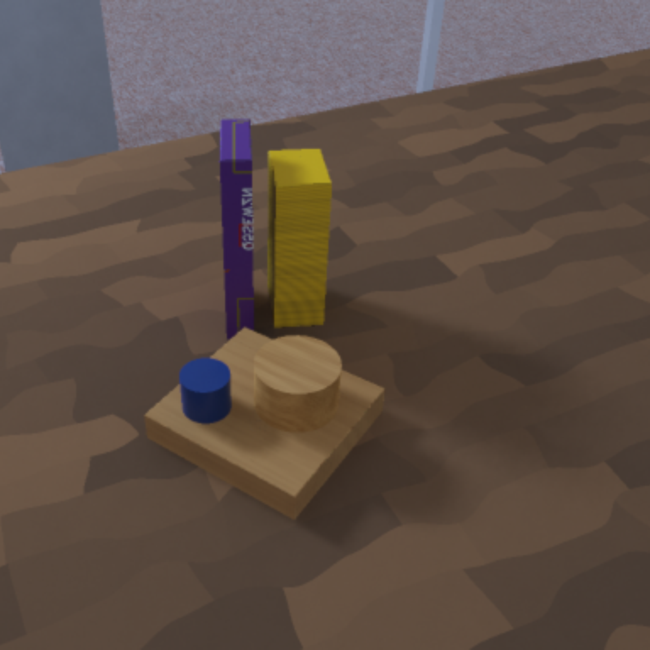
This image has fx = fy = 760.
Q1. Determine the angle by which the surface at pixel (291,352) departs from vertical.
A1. 90 degrees.

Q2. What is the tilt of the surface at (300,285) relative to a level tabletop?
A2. 90 degrees.

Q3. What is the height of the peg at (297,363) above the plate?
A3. 3 cm.

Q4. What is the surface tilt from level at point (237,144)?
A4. 0 degrees.

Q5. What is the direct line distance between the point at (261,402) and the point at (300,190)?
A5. 12 cm.

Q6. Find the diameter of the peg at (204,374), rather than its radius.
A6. 3 cm.

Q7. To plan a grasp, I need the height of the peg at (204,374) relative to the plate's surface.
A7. 2 cm.

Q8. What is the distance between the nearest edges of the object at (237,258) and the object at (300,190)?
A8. 1 cm.

